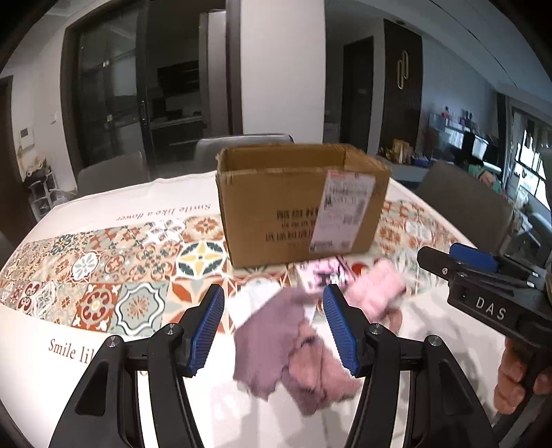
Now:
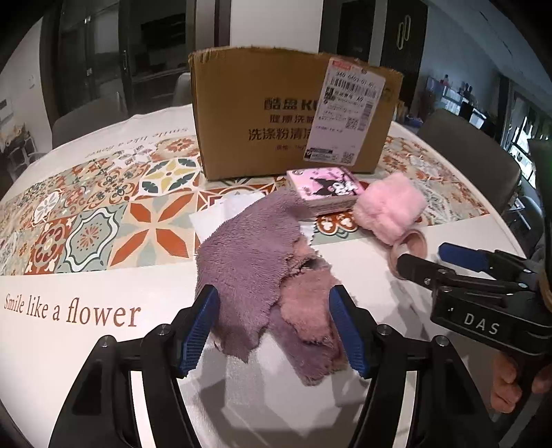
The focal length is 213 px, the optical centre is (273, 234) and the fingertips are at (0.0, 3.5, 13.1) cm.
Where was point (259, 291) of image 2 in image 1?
[275, 359]
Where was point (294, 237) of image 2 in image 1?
[299, 321]
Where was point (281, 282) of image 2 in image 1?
[289, 353]
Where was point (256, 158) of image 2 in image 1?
[271, 252]
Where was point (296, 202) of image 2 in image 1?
[301, 296]
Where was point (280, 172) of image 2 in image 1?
[290, 261]
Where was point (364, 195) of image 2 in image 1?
[351, 287]
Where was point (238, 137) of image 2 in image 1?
[257, 239]
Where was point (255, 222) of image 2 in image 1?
[273, 313]
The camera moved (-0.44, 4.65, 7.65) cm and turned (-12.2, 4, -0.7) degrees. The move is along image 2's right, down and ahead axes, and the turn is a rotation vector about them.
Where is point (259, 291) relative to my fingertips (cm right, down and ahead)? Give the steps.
In image 1: (275, 359)
Lens distortion: too large to triangulate
Estimated depth ≈ 12.3 cm
Right of the camera = (x − centre x) × depth ÷ focal length = (259 − 273) × 12.3 ÷ 213 = -0.8 cm
Down from the camera = (y − centre y) × depth ÷ focal length = (291 − 234) × 12.3 ÷ 213 = 3.3 cm
Offset = (right, down, depth) − fingertips = (-0.8, 3.3, 12.3) − (0.0, 3.5, 13.1) = (-0.8, -0.2, -0.8) cm
Would the fingertips close on that exact spot? yes
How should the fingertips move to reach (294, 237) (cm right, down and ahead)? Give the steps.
In image 1: (299, 321)
Lens distortion: too large to triangulate
Estimated depth ≈ 16.7 cm
Right of the camera = (x − centre x) × depth ÷ focal length = (294 − 273) × 16.7 ÷ 213 = 1.6 cm
Down from the camera = (y − centre y) × depth ÷ focal length = (237 − 234) × 16.7 ÷ 213 = 0.2 cm
Offset = (right, down, depth) − fingertips = (1.6, 0.2, 16.7) − (0.0, 3.5, 13.1) = (1.6, -3.3, 3.6) cm
Would the fingertips close on that exact spot? no
